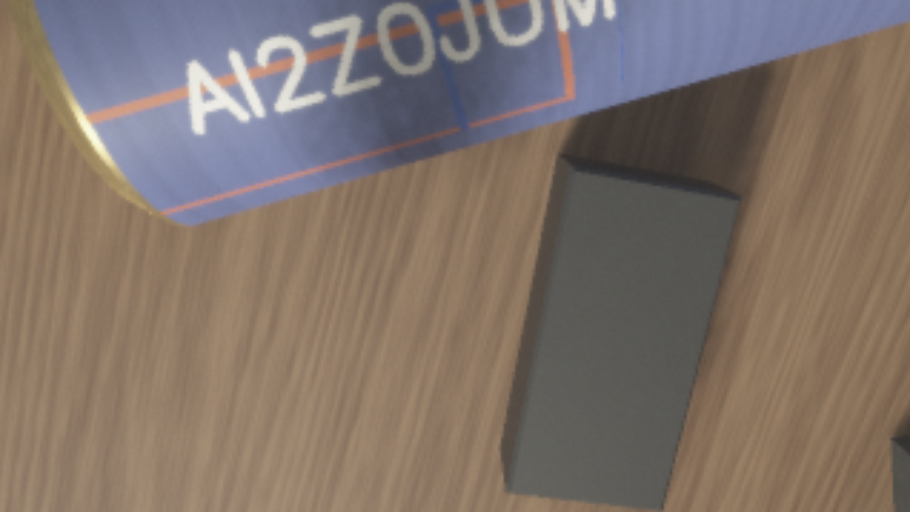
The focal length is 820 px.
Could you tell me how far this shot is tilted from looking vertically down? Approx. 13 deg.
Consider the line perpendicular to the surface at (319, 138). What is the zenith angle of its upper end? Approx. 44 deg.
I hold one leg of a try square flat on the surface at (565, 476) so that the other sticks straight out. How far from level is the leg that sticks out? Approx. 90 deg.
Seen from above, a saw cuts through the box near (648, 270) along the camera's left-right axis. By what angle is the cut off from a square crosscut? Approx. 11 deg.
